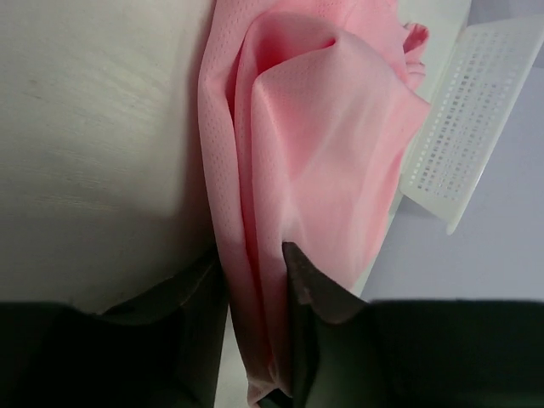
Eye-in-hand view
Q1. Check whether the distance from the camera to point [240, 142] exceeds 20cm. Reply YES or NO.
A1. NO

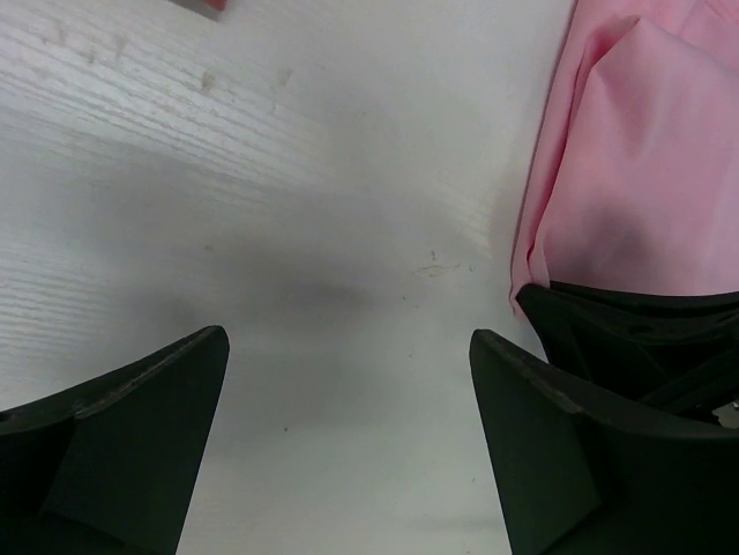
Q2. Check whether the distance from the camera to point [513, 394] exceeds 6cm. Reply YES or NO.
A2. YES

